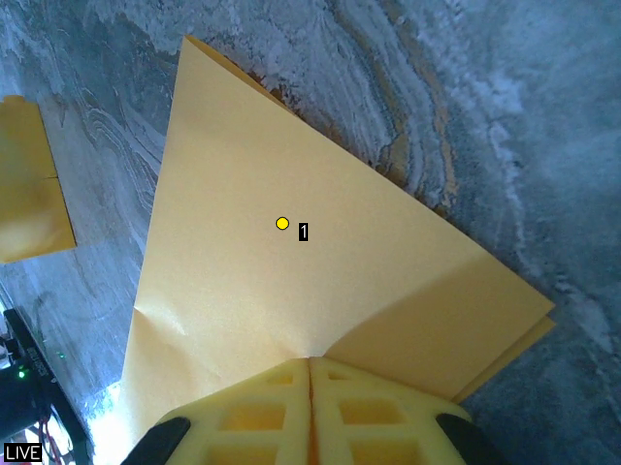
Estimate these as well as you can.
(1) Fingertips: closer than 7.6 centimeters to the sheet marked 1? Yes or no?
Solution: Yes
